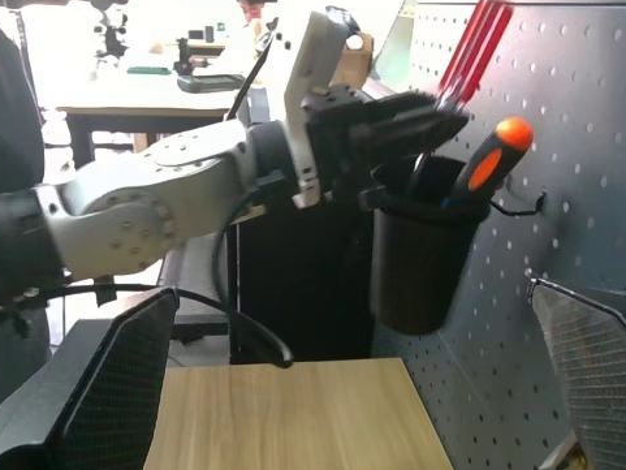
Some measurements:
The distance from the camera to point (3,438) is 5.9 centimeters.
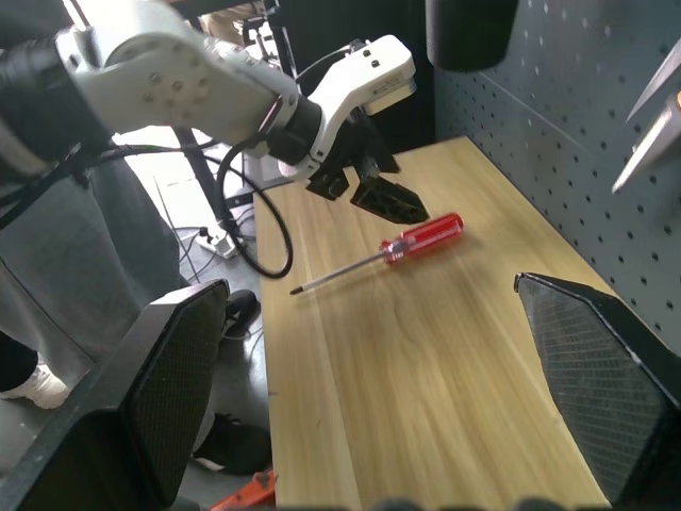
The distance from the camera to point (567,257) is 36.6 centimeters.
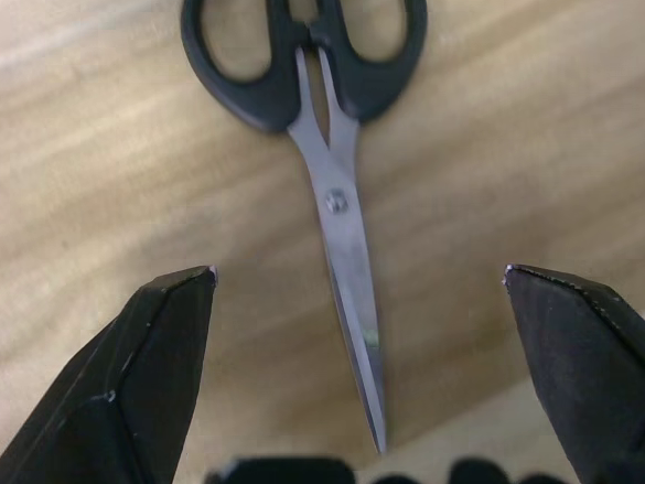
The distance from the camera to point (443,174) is 11.5 centimeters.
